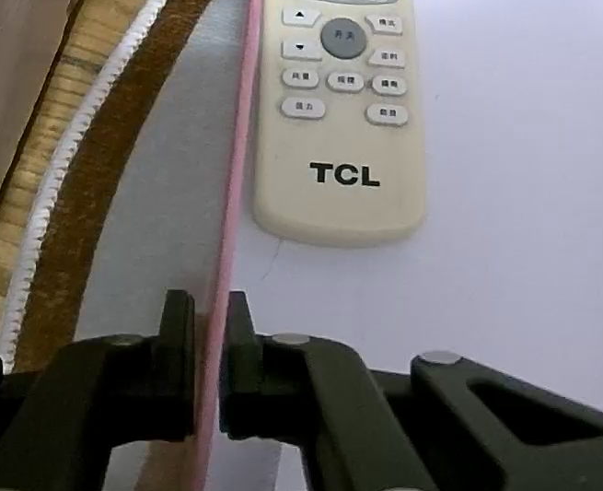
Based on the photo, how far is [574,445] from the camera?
73 mm

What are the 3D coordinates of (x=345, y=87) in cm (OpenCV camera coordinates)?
(1.5, -5.0, 21.7)

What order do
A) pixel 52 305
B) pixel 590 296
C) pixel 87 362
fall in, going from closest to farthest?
pixel 87 362, pixel 52 305, pixel 590 296

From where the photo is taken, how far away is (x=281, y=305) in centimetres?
21.0

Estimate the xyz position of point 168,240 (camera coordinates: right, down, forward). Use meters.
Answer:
(-0.041, -0.001, 0.211)

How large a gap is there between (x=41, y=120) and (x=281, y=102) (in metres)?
0.08

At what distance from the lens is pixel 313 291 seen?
0.21 m

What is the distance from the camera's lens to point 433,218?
226 millimetres

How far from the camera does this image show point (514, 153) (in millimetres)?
237

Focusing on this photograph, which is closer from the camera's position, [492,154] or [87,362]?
[87,362]

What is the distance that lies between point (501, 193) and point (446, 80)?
45 millimetres

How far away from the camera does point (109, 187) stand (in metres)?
0.21

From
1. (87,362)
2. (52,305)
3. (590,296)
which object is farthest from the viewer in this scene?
(590,296)

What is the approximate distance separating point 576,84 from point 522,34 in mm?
29

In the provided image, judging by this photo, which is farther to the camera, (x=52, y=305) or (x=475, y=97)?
(x=475, y=97)

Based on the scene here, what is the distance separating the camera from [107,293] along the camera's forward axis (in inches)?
8.04

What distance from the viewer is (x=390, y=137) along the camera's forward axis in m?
0.22

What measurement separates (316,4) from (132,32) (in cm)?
6.6

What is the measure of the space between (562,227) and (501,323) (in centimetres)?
4.3

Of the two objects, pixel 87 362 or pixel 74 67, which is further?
pixel 74 67

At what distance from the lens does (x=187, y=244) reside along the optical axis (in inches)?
8.31

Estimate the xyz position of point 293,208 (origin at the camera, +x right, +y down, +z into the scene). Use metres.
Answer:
(-0.002, -0.011, 0.205)
